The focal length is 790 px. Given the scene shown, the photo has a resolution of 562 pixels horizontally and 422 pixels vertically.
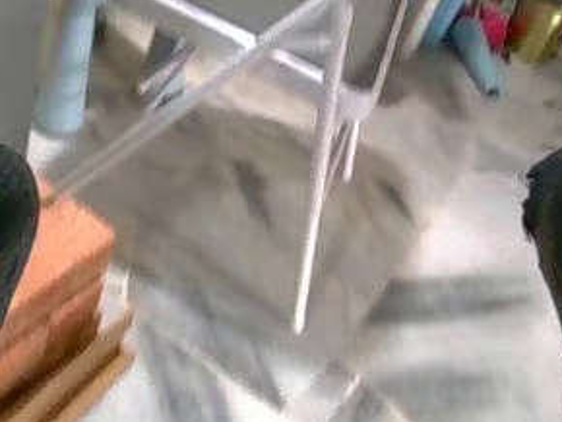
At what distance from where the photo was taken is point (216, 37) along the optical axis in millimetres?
937

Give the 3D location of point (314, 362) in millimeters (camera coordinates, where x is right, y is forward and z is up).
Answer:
(45, 1157, -215)

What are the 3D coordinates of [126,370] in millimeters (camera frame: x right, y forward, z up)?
(-207, 1049, -210)

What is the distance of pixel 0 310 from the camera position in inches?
3.95

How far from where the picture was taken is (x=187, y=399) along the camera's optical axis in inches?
41.15

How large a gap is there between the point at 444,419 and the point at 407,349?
118 mm

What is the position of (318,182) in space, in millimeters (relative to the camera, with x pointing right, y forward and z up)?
(46, 1018, 38)

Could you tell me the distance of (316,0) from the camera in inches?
34.40

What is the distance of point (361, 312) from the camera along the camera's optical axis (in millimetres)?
1259

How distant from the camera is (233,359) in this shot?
1117 millimetres

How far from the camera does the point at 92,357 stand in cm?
97.7

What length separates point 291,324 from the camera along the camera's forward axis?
119.5 cm

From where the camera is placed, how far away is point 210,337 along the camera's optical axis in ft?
3.708
